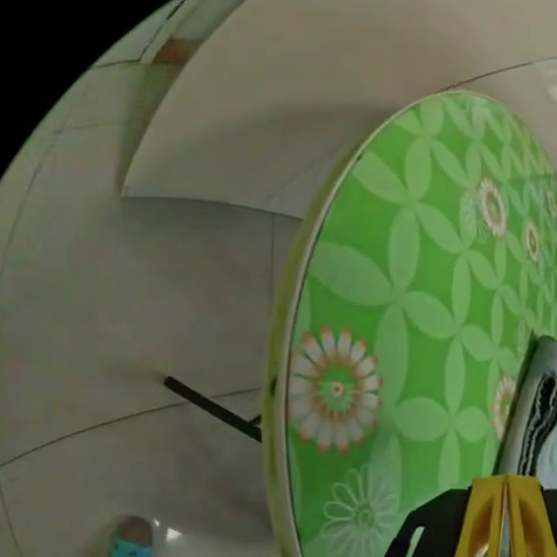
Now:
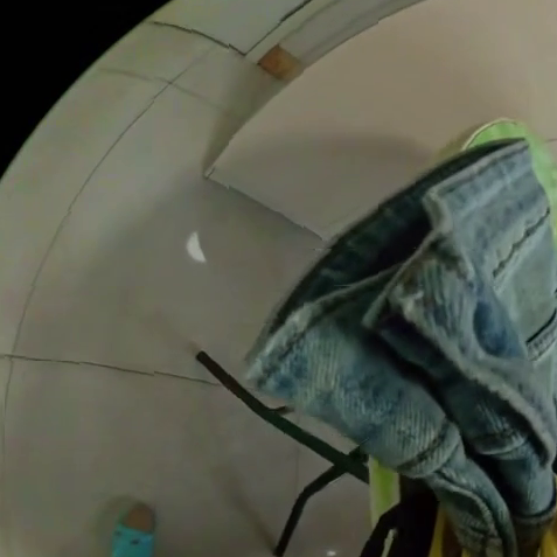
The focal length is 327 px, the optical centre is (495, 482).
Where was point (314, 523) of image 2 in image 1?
hidden
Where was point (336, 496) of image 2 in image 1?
hidden
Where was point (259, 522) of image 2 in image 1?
[268, 521]
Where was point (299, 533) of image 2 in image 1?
hidden
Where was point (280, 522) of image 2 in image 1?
hidden
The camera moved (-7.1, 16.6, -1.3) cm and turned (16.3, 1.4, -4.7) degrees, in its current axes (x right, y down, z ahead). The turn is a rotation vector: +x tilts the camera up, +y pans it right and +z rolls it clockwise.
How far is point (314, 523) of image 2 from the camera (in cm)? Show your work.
Match in image 1: hidden, so can't triangulate
Depth: about 103.4 cm
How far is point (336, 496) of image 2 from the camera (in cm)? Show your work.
Match in image 1: hidden, so can't triangulate
Depth: about 112.5 cm
